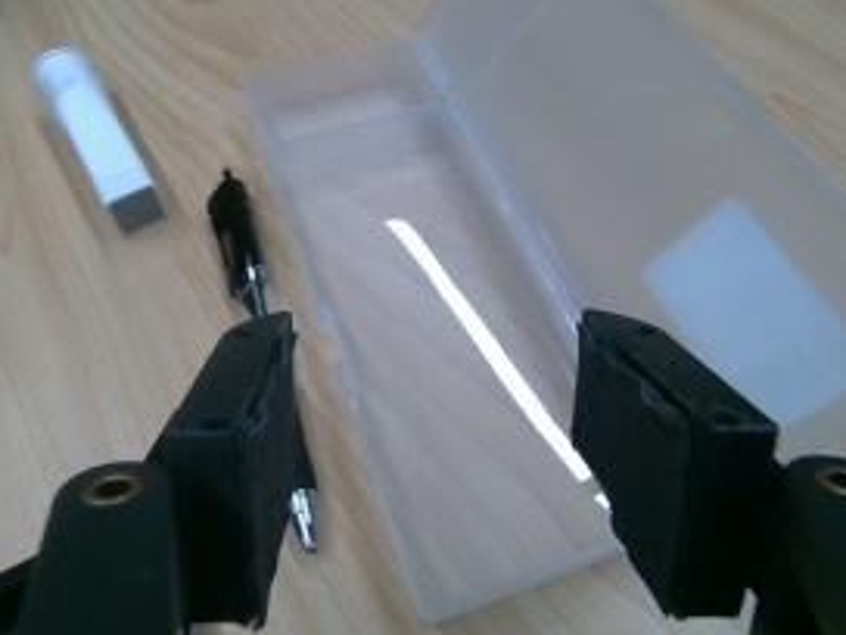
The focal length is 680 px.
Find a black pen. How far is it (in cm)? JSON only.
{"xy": [231, 203], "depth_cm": 24.7}
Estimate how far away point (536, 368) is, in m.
0.215
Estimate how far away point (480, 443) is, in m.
0.203
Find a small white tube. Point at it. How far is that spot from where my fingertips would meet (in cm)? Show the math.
Where the fingertips would meet: at (431, 353), depth ≈ 11.2 cm
Small white tube: at (76, 91), depth ≈ 26.4 cm
Ahead = object depth - fingertip depth = 26.4 - 11.2 = 15.2 cm
Right of the fingertips ≈ -12.7 cm
Down from the fingertips ≈ -9.4 cm
Straight-line distance = √(ahead² + right² + down²) = √(15.2² + (-12.7)² + (-9.4)²) = 21.9 cm
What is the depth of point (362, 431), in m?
0.207
